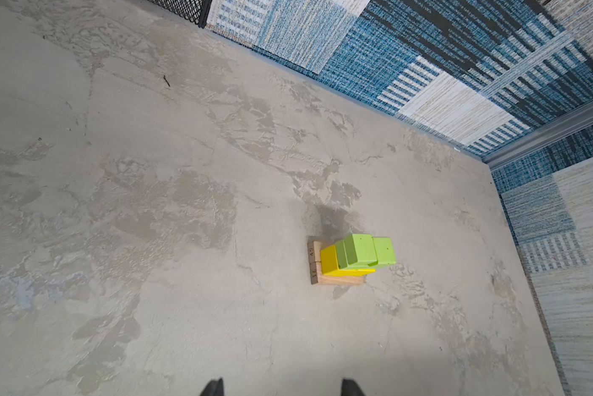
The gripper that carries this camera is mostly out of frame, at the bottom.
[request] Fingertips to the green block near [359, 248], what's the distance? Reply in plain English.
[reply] Measured at the fingertips, my distance to the green block near [359, 248] is 232 millimetres.
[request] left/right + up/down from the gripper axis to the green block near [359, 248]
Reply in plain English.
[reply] To center the green block near [359, 248] on the tool axis, the gripper moves 87 millimetres to the right and 89 millimetres down.
